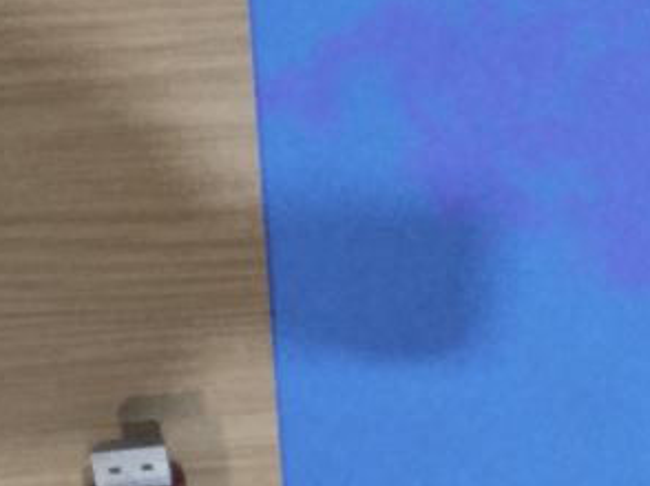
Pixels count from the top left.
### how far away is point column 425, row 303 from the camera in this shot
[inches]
Around 7.9 in

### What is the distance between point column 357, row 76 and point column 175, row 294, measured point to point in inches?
Around 2.0 in

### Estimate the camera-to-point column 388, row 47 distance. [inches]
Around 7.3 in

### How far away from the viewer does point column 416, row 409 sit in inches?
Around 8.2 in

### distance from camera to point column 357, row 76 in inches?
Around 7.3 in

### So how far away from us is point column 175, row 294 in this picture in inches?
Around 7.7 in

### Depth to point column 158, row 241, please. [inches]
Around 7.6 in

